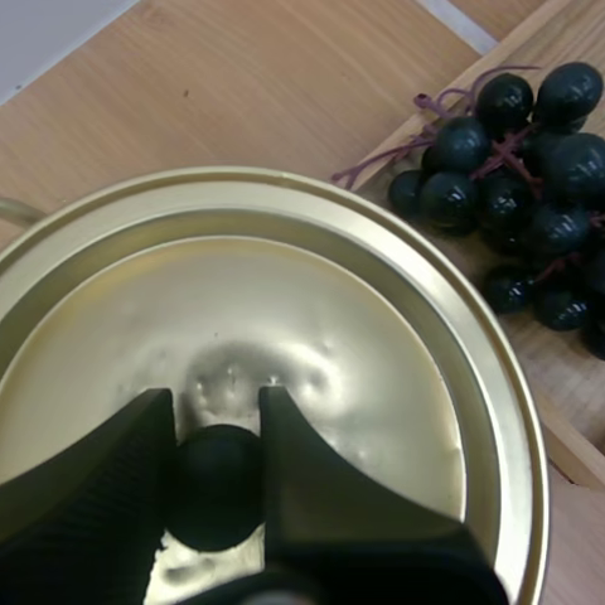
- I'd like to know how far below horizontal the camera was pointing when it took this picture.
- 78 deg
